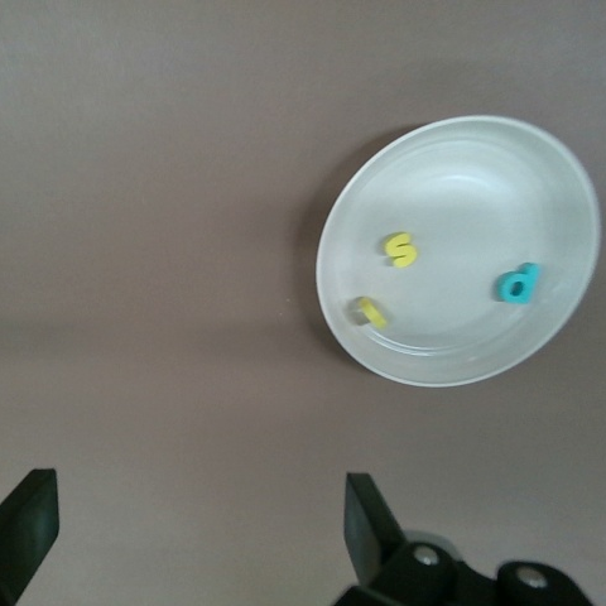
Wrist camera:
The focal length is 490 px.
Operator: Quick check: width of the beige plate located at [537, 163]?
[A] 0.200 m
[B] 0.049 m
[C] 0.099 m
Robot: [A] 0.200 m
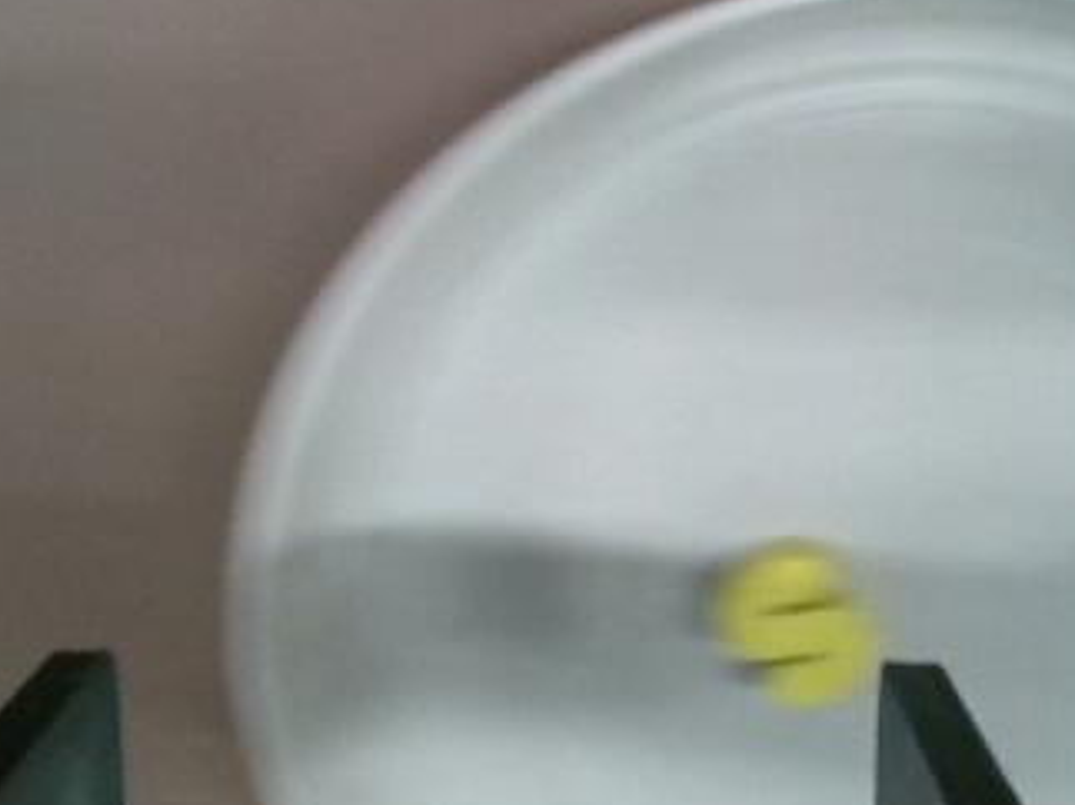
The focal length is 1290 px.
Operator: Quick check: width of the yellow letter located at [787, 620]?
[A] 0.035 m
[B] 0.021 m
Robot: [B] 0.021 m
